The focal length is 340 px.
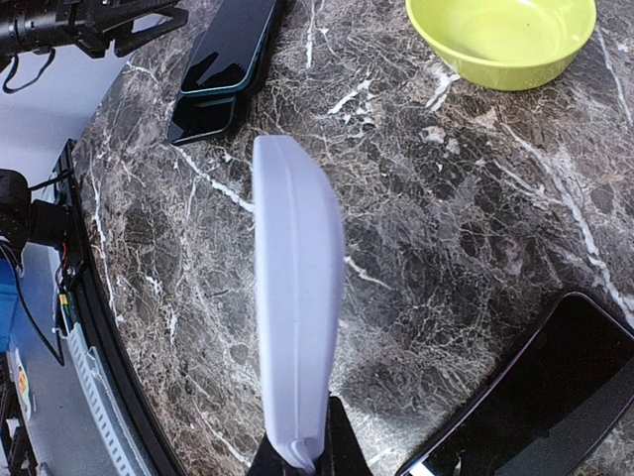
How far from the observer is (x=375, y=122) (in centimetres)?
21.6

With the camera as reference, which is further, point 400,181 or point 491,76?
point 400,181

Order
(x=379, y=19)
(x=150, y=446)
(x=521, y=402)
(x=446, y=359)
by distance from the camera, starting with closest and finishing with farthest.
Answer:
(x=521, y=402), (x=446, y=359), (x=379, y=19), (x=150, y=446)

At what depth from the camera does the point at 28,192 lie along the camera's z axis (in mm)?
347

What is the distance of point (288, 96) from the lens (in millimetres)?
258

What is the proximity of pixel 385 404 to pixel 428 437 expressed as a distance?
33mm

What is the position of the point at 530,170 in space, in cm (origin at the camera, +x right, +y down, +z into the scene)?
(12.7, -3.9, 16.3)

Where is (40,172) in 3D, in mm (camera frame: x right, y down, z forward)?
(-543, -135, 533)

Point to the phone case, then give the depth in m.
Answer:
(294, 327), 0.049 m

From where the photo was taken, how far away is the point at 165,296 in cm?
28.5

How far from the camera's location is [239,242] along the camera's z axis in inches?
9.96

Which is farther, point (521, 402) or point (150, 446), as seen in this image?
point (150, 446)

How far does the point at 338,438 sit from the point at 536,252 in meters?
0.15

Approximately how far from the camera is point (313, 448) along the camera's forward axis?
0.06m

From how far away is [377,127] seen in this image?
8.45 inches

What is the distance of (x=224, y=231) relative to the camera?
0.26 m

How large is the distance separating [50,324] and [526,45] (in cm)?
65.6

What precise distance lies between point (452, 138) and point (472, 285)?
0.291ft
